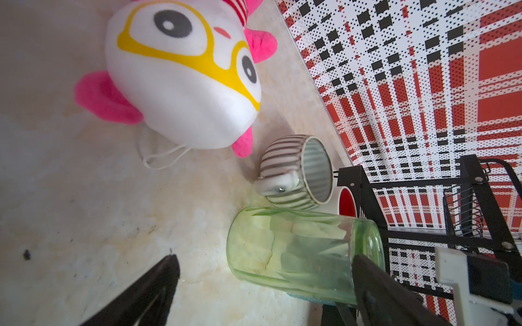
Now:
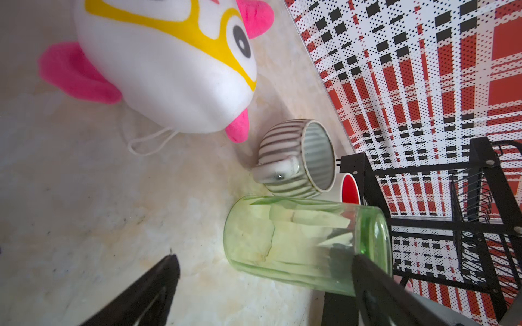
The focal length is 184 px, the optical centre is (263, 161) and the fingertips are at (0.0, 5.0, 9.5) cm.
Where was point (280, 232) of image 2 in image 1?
[280, 242]
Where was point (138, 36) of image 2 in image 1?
[161, 68]
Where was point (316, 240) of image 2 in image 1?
[314, 250]
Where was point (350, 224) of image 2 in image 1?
[346, 236]
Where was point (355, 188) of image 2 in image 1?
[352, 201]
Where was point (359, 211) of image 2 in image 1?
[354, 224]
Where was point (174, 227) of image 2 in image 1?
[182, 236]
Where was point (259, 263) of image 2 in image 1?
[260, 271]
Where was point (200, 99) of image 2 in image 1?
[213, 120]
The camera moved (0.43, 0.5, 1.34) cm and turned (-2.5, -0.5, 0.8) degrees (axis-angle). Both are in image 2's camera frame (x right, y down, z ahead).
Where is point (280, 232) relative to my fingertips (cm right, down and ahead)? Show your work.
In image 1: (280, 242)
Lens distortion: small
Corrected for the turn = (280, 242) rotated by (2.5, 0.5, -0.8) degrees = (282, 232)
Shift in x = 282 - 280 = 2 px, too small to triangulate
Estimated depth ≈ 15.5 cm
Right of the camera ≈ 1.4 cm
Down from the camera ≈ 5.7 cm
Offset = (right, down, depth) - fingertips = (1.4, 5.7, 15.5) - (0.0, 5.0, 9.5) = (1.4, 0.7, 6.0) cm
Between the fingers? no
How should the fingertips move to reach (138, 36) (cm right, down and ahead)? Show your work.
In image 1: (161, 68)
Lens distortion: small
Corrected for the turn = (161, 68) rotated by (2.5, 0.5, -0.8) degrees = (159, 60)
Shift in y = 60 - 36 = 24 px
Pixels from centre = 60 - 161 = -101 px
Depth = (focal length × move down - pixels from centre × move ahead) / shift = (184 × 0.5 - (-101) × 1.34) / 24 = (92 - (-135.34)) / 24 = 227.34 / 24 = 9.5 cm
Right of the camera ≈ -6.5 cm
Down from the camera ≈ -6.1 cm
Offset = (right, down, depth) - fingertips = (-6.5, -6.1, 9.5) - (0.0, 5.0, 9.5) = (-6.5, -11.1, 0.0) cm
Between the fingers? no
